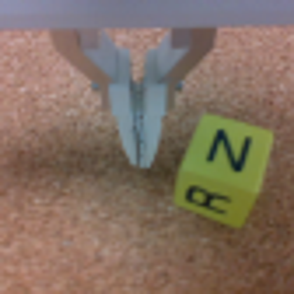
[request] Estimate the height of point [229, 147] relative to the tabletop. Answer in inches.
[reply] Approximately 1.4 inches
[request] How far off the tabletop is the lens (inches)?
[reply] Approximately 6.5 inches
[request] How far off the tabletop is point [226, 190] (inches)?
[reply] Approximately 1.2 inches
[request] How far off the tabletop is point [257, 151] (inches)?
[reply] Approximately 1.4 inches
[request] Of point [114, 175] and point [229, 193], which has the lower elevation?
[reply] Point [114, 175]
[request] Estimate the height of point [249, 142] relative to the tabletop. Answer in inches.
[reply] Approximately 1.4 inches
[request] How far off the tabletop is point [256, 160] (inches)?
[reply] Approximately 1.4 inches
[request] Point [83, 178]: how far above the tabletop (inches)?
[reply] Approximately 0.0 inches
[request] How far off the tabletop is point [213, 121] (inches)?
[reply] Approximately 1.4 inches
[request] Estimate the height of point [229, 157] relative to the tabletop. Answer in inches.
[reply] Approximately 1.4 inches
